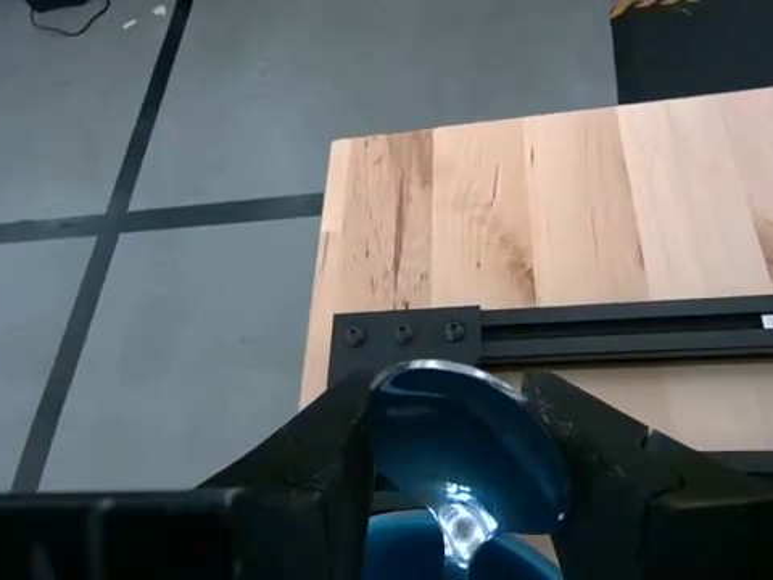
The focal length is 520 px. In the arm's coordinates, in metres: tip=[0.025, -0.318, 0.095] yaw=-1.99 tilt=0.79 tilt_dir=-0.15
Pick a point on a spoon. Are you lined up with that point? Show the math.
Spoon: pixel (453, 443)
Spot straight below the gripper: (459, 382)
Offset right in the image ~ 0.001 m
Offset up in the image ~ -0.014 m
Image right, in the arm's axes = (cos(yaw), sin(yaw)) = (cos(-1.99), sin(-1.99)) = (-0.407, -0.913)
Image up, in the arm's axes = (-sin(yaw), cos(yaw)) = (0.913, -0.407)
Move = offset right * image right + offset up * image up = 0.001 * (-0.407, -0.913) + (-0.014) * (0.913, -0.407) = (-0.013, 0.005) m
Target = tip + move = (0.025, -0.318) + (-0.013, 0.005) = (0.012, -0.313) m
Distance to move = sqrt((-0.013)**2 + 0.005**2) = 0.014 m
Lined up (within 0.02 m)? 0.014 < 0.02, so yes
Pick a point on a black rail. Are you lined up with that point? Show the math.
Black rail: pixel (638, 331)
Spot straight below the gripper: (459, 382)
Offset right in the image ~ 0.054 m
Offset up in the image ~ 0.039 m
Image right, in the arm's axes = (cos(yaw), sin(yaw)) = (cos(-1.99), sin(-1.99)) = (-0.407, -0.913)
Image up, in the arm's axes = (-sin(yaw), cos(yaw)) = (0.913, -0.407)
Move = offset right * image right + offset up * image up = 0.054 * (-0.407, -0.913) + 0.039 * (0.913, -0.407) = (0.014, -0.065) m
Target = tip + move = (0.025, -0.318) + (0.014, -0.065) = (0.039, -0.383) m
Distance to move = sqrt(0.014**2 + (-0.065)**2) = 0.066 m
Lined up (within 0.02 m)? 0.066 >= 0.02, so no
